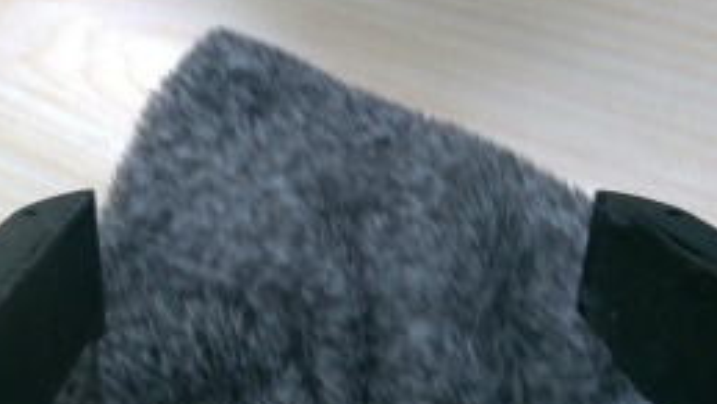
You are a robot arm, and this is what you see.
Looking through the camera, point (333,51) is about 0.197 metres away.
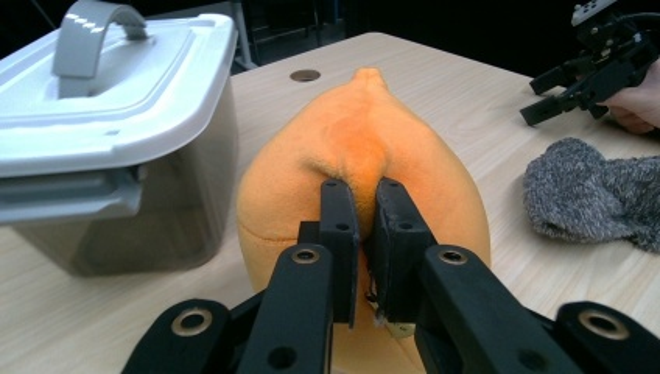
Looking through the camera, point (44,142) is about 0.170 metres away.
